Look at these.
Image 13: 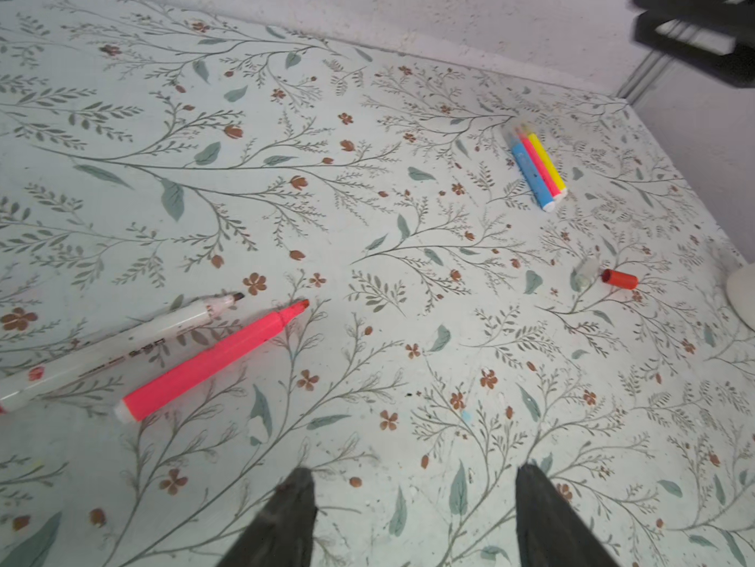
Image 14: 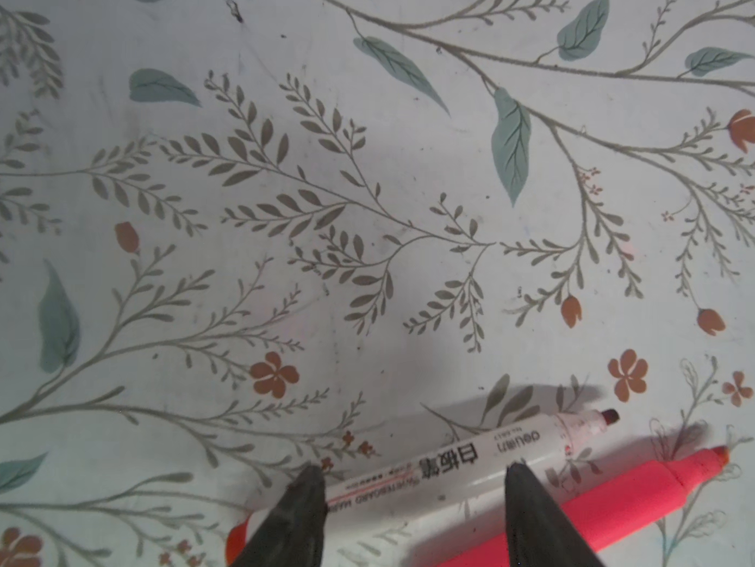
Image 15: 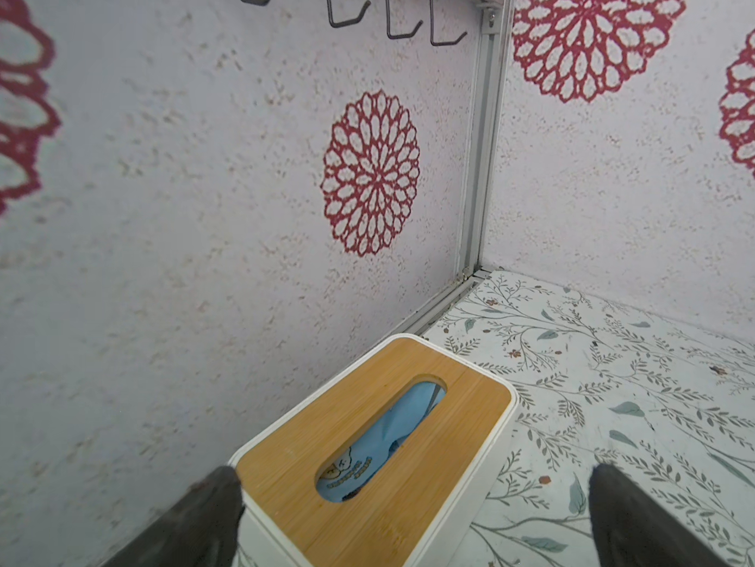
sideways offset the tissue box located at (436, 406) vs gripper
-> 15 mm right
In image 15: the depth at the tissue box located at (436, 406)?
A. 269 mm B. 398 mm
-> A.
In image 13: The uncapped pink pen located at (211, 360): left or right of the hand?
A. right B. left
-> B.
